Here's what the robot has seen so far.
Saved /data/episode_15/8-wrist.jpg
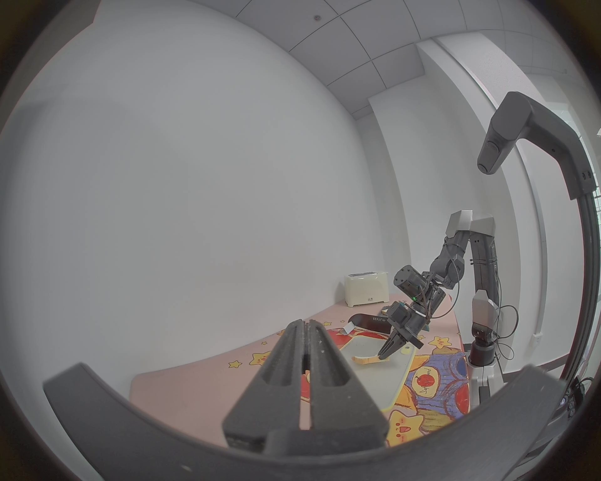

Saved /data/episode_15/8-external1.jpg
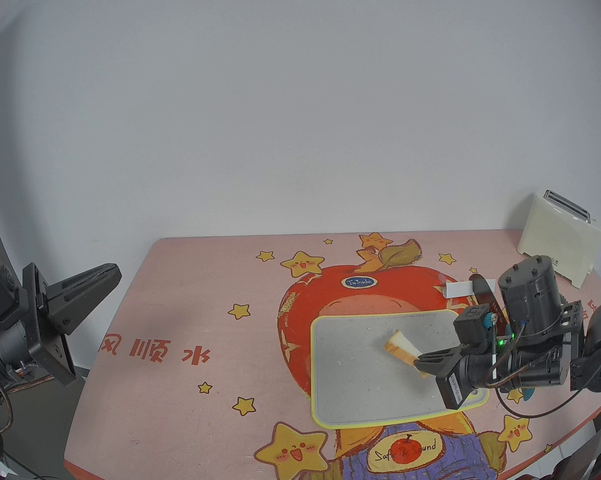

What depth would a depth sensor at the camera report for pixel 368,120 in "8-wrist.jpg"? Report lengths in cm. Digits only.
188.7
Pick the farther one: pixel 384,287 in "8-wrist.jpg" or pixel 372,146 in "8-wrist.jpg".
pixel 372,146 in "8-wrist.jpg"
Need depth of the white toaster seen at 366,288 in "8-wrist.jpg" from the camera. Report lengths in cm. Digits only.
79.8
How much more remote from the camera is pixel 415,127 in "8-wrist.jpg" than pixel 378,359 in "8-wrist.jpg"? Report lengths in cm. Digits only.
106.7
